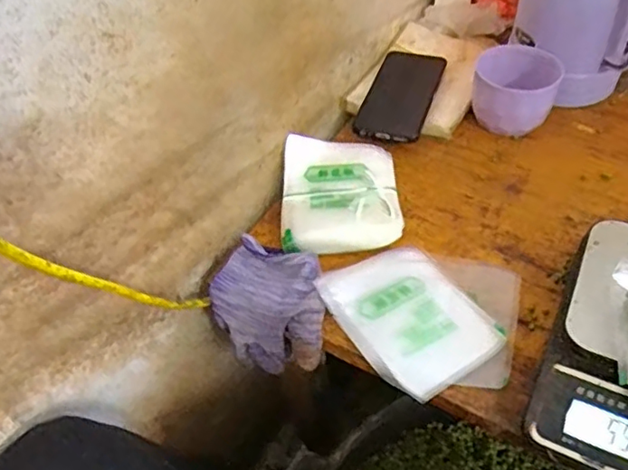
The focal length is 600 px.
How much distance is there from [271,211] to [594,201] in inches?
13.19

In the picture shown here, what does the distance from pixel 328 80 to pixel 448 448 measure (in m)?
0.419

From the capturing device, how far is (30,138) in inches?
14.03

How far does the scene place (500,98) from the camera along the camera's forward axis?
2.177 ft

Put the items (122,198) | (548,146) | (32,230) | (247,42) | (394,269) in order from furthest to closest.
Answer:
(548,146), (394,269), (247,42), (122,198), (32,230)

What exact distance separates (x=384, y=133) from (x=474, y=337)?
0.277m

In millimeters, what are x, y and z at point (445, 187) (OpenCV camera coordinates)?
(140, -50, 631)

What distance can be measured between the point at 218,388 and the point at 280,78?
342 mm

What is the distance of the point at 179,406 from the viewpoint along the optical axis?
0.620 meters

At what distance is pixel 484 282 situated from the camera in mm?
534

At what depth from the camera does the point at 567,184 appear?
2.072 feet

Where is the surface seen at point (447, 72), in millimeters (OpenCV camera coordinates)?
(168, -205, 750)

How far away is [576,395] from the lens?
43.5 cm

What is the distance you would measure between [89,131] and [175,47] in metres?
0.088

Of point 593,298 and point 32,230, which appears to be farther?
point 593,298

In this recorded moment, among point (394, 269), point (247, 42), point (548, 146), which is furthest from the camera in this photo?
point (548, 146)

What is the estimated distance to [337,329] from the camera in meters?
0.513

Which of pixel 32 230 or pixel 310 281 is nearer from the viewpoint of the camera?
pixel 32 230

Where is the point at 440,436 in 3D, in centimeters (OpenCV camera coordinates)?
(12.8, 20.4, 60.3)

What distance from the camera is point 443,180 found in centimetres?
64.0

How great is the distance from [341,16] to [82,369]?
42.8cm

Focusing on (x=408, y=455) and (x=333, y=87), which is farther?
(x=333, y=87)

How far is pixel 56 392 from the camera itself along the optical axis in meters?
0.460
